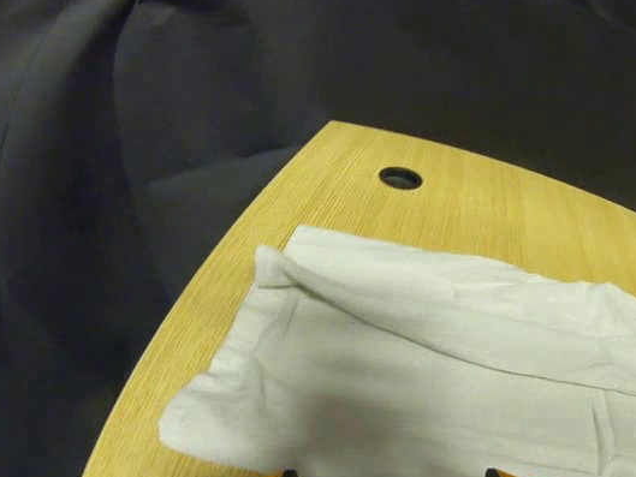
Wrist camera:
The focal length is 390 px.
**Depth of the surface at (x=619, y=339) from the viewer?
(A) 56.1 centimetres (B) 37.1 centimetres (C) 16.3 centimetres (D) 24.6 centimetres**
(D)

**Is it more than 50 centimetres from the camera to the surface at (x=595, y=291)?
(A) No (B) Yes**
(A)

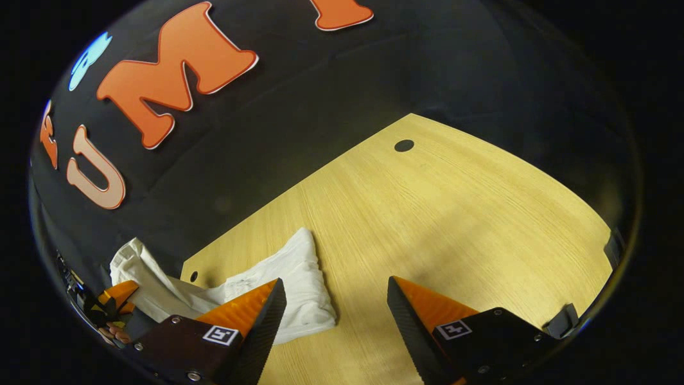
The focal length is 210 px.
**Depth of the surface at (x=302, y=40) from the viewer?
(A) 32.5 centimetres (B) 19.3 centimetres**
(A)

**Is it more than 50 centimetres from the camera to the surface at (x=232, y=79)?
(A) No (B) Yes**
(A)

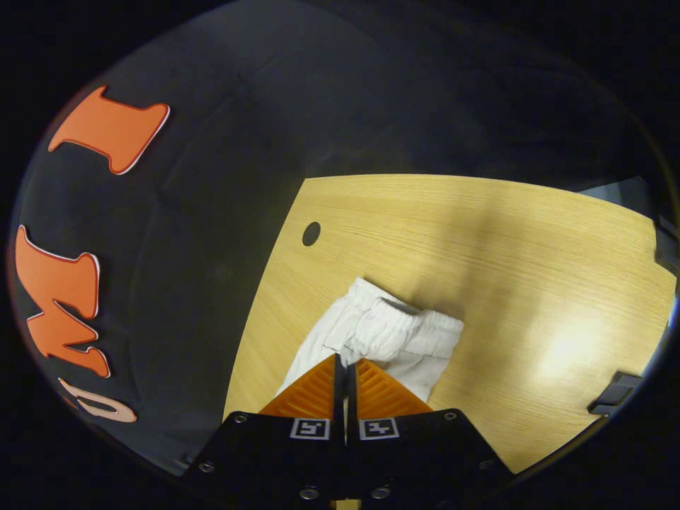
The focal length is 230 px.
**Depth of the surface at (x=326, y=95) from the viewer?
(A) 60.7 centimetres (B) 39.3 centimetres**
(B)

**Is it more than 20 centimetres from the camera to the surface at (x=271, y=214)?
(A) No (B) Yes**
(B)

